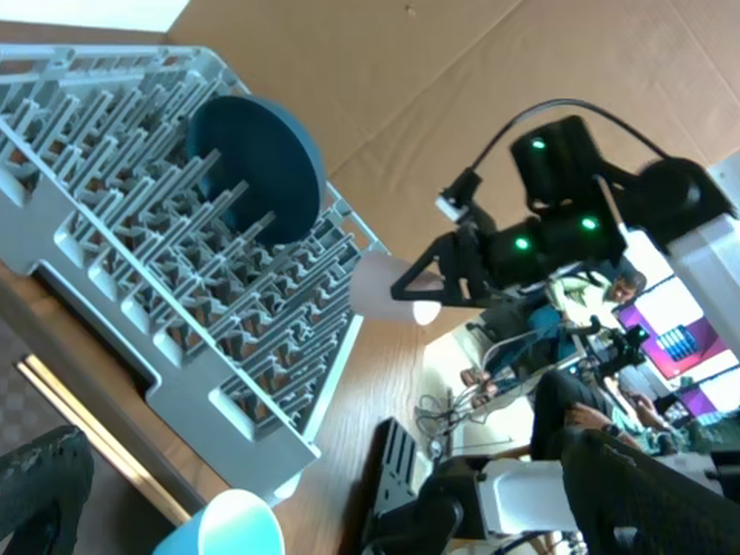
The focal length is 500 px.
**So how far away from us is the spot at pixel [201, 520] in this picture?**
34.3 centimeters from the camera.

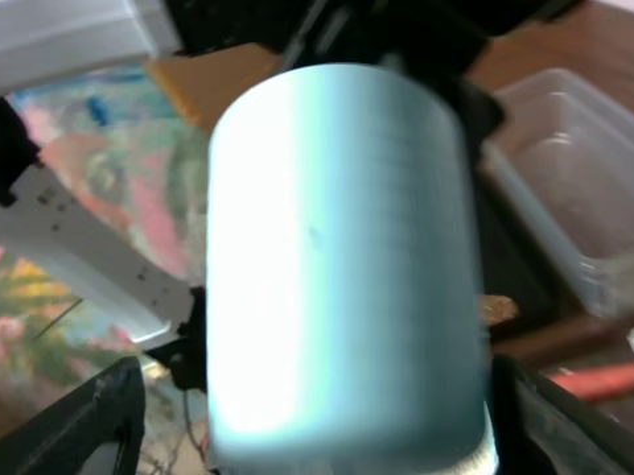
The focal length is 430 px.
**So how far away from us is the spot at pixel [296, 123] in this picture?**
9.4 centimeters from the camera.

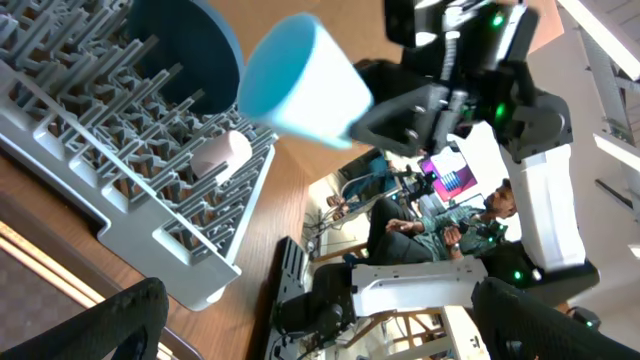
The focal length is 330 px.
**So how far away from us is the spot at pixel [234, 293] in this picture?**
51.6 centimeters from the camera.

